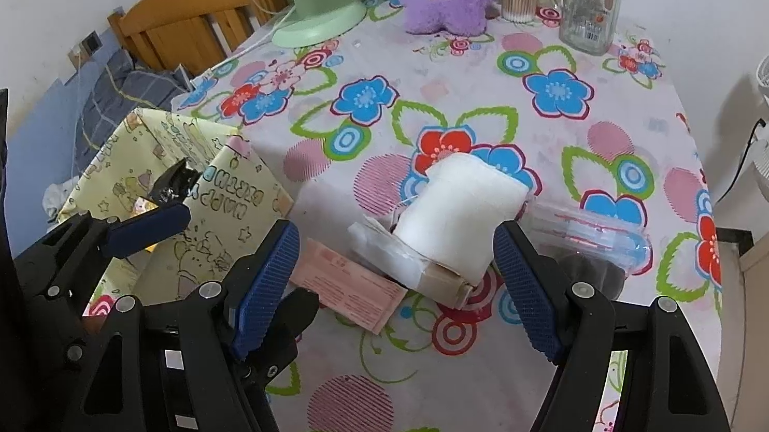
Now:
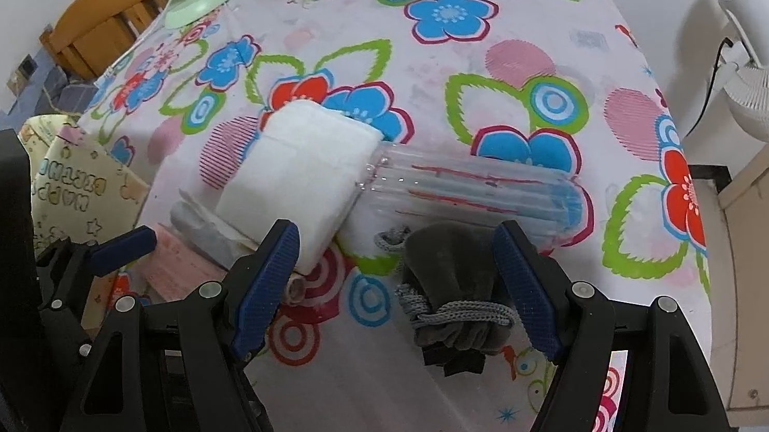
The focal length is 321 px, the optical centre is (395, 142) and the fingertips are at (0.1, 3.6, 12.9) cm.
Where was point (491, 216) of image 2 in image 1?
[598, 252]
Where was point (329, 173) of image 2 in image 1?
[495, 214]
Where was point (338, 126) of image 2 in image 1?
[496, 179]
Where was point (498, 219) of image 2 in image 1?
[602, 253]
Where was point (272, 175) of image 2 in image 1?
[451, 212]
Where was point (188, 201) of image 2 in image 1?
[371, 225]
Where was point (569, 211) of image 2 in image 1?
[639, 252]
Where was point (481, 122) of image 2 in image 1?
[586, 186]
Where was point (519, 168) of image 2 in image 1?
[611, 220]
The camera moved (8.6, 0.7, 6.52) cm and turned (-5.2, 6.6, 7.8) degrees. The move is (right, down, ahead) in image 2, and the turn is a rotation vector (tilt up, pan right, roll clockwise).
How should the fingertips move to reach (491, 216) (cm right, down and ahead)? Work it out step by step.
Same point in image 1: (598, 252)
Lens distortion: too large to triangulate
Estimated depth: about 13.6 cm
Right of the camera: about 4.3 cm
Down from the camera: about 3.3 cm
From the fingertips = (right, down, depth) - fingertips = (4.3, 3.3, 13.6) - (0.1, 3.6, 12.9) = (4.2, -0.3, 0.7) cm
Would closing now pinch that exact spot? maybe
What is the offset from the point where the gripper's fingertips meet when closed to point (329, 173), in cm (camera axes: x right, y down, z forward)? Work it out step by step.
Same point in image 1: (495, 214)
Lens distortion: too large to triangulate
Estimated depth: about 16.5 cm
Right of the camera = (x - centre x) * depth / focal length = (329 - 395) * 16.5 / 321 = -3.4 cm
Down from the camera = (y - centre y) * depth / focal length = (173 - 142) * 16.5 / 321 = 1.6 cm
From the fingertips = (right, down, depth) - fingertips = (-3.4, 1.6, 16.5) - (0.1, 3.6, 12.9) = (-3.5, -2.0, 3.6) cm
Would closing now pinch that exact spot? no
